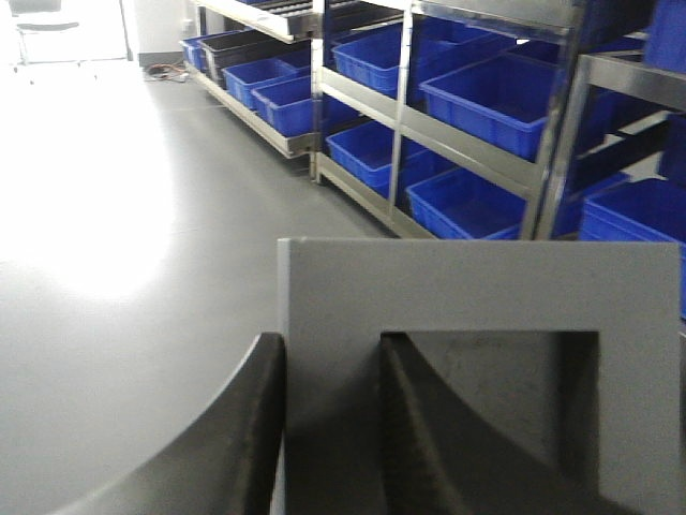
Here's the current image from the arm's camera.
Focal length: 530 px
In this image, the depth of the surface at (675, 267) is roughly 123 millimeters.
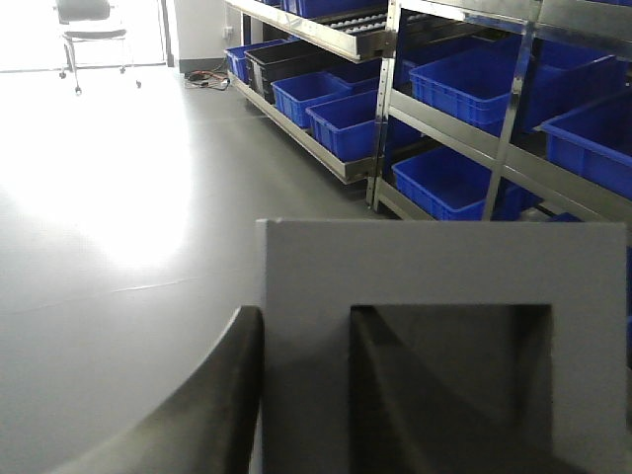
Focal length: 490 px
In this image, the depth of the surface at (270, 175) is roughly 2611 millimeters.
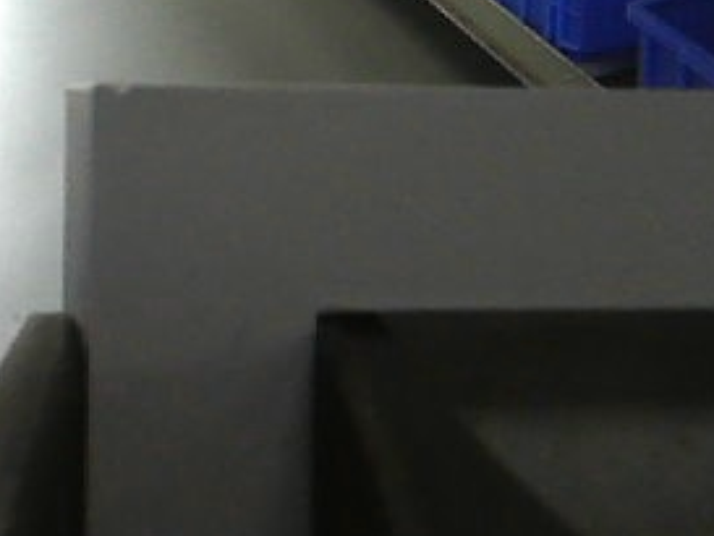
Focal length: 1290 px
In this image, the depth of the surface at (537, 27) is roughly 1907 millimeters.
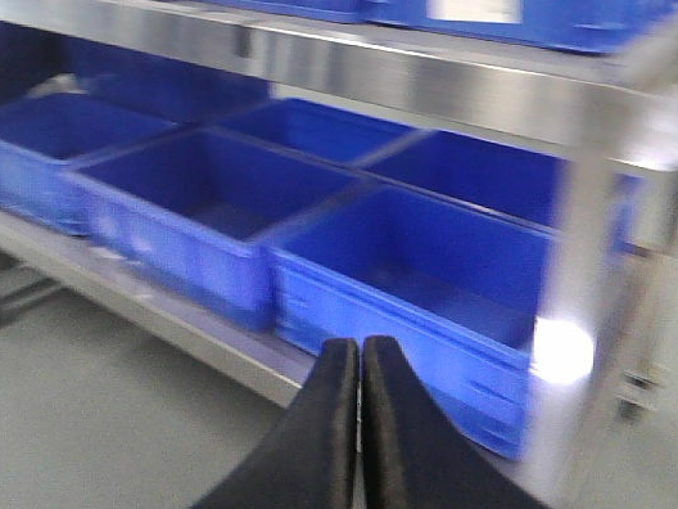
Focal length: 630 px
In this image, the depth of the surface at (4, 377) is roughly 1523 millimeters.
